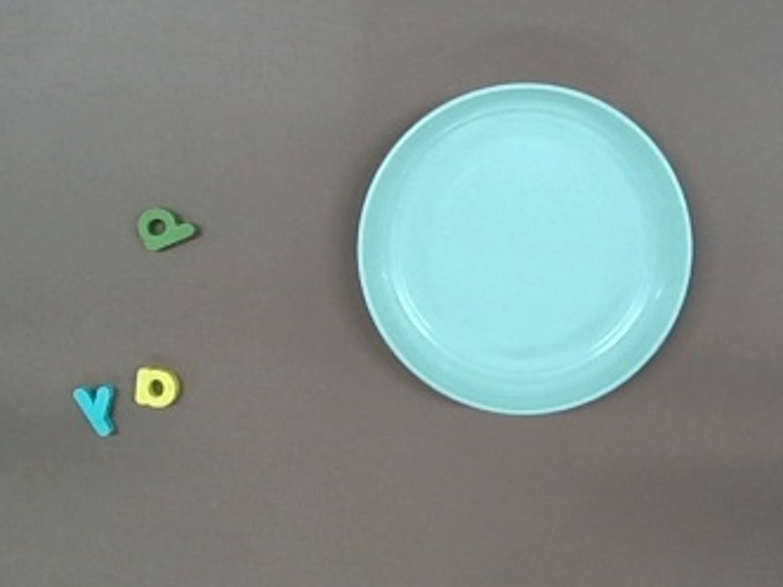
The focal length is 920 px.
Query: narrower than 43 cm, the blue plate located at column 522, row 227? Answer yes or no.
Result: yes
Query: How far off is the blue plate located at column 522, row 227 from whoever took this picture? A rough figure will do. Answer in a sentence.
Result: Looking through the camera, the blue plate located at column 522, row 227 is about 56 cm away.
